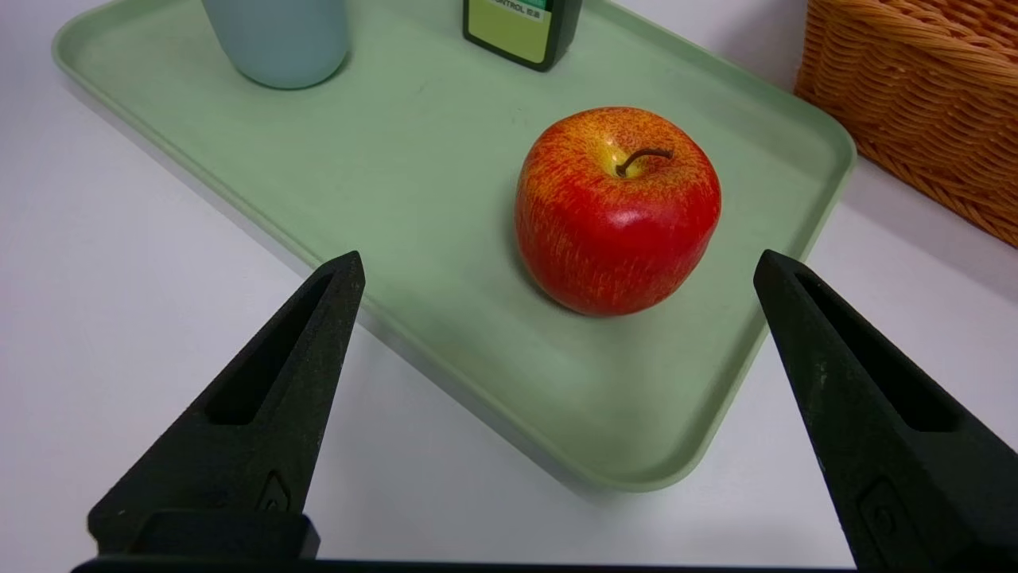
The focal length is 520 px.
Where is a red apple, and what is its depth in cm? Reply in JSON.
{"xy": [618, 210], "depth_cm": 17.0}
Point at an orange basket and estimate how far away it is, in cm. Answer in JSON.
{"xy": [922, 95], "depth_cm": 25.7}
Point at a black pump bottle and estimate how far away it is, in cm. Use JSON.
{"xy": [522, 30], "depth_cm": 29.3}
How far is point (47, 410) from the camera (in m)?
0.184
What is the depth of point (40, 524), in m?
0.166
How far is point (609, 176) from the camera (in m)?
0.178
